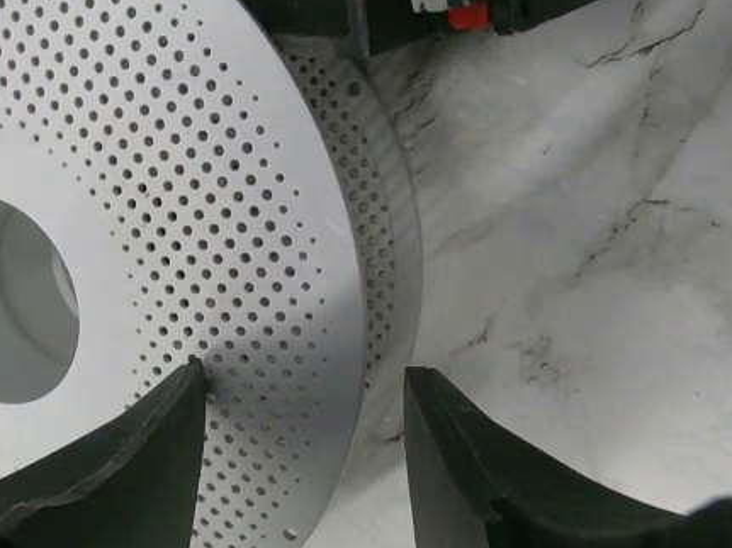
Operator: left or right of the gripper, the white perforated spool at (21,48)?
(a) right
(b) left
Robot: b
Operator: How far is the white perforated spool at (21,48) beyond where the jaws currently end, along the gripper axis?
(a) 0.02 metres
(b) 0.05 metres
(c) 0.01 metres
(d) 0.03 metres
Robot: b
